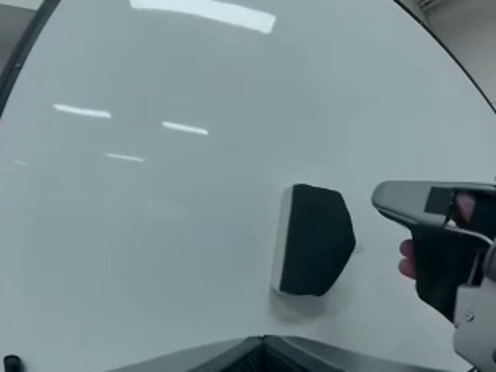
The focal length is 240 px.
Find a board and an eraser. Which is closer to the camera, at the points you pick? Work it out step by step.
Board: at (140, 132), depth ≈ 20.1 cm
Eraser: at (314, 240), depth ≈ 25.0 cm
Comparison: 20.1 < 25.0
Closer to the camera: board
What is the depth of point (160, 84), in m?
0.207
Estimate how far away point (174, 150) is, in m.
0.214
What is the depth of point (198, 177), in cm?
22.3
